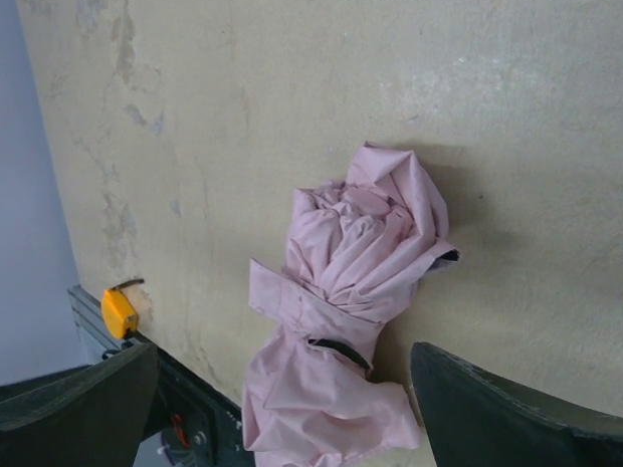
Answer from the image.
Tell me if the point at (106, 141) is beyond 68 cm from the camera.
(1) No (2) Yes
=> 1
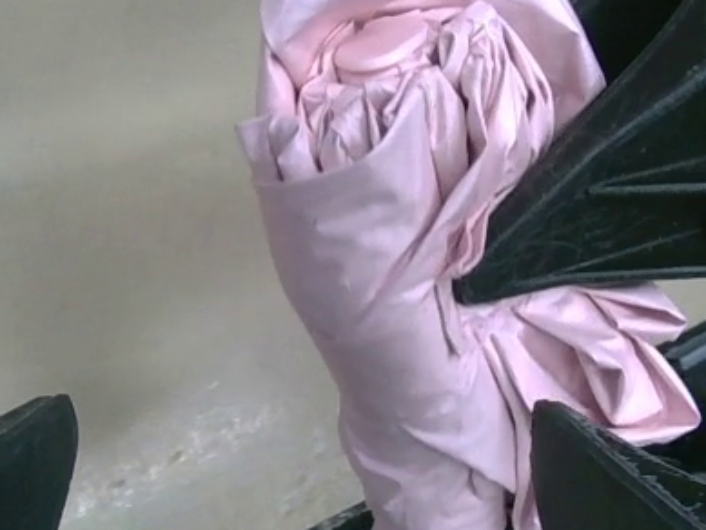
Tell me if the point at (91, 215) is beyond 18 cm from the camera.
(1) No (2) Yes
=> 2
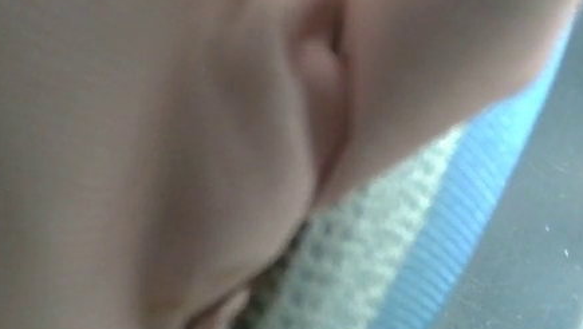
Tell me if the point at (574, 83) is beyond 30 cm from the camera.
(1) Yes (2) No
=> 1
